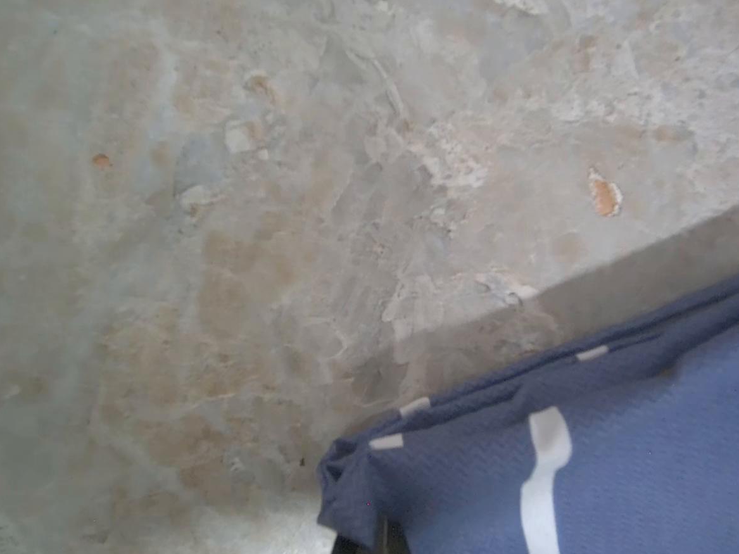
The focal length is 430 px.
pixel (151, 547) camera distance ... 10.2 cm
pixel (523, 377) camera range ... 10.4 cm
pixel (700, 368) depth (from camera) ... 10.2 cm
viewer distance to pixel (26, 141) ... 9.3 cm
